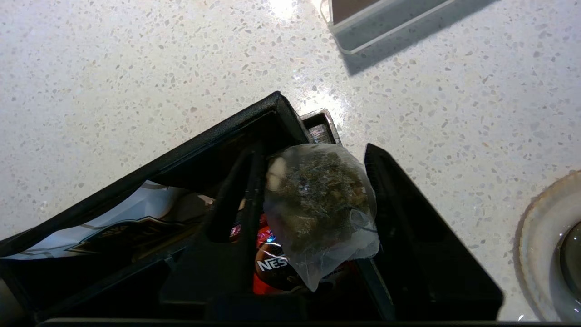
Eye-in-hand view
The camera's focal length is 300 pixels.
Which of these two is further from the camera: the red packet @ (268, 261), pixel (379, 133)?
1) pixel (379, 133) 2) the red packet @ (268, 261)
1

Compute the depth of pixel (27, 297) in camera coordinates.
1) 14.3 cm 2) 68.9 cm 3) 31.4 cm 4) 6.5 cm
1

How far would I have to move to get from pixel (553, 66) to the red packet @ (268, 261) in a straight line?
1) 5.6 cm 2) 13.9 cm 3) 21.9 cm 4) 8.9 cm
3

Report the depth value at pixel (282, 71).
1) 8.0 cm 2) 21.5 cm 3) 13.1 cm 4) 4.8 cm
2

